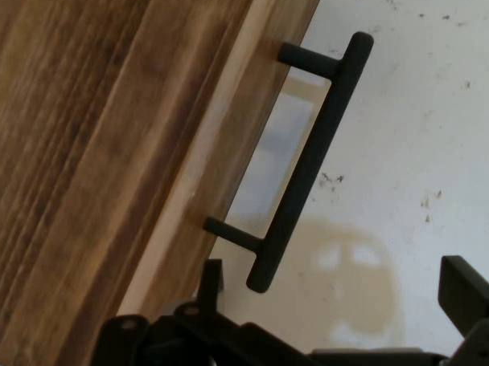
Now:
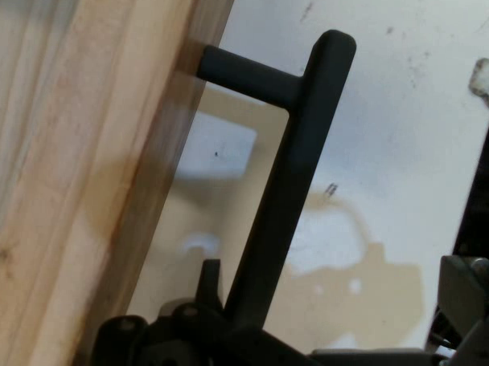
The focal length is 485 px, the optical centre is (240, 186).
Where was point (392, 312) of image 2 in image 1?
out of view
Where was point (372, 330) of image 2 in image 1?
out of view
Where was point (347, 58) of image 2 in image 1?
moved
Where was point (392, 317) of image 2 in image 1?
out of view
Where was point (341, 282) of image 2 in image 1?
out of view
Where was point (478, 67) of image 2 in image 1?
out of view
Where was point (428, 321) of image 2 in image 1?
out of view
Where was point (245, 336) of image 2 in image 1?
on the gripper
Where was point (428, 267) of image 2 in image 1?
out of view
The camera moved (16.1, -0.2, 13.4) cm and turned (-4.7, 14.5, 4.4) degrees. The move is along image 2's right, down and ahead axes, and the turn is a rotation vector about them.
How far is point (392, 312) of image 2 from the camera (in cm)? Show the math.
In image 1: out of view, so can't triangulate
Depth by eye ~ 25.7 cm
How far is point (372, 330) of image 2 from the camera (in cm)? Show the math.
In image 1: out of view, so can't triangulate
Depth by eye ~ 25.6 cm
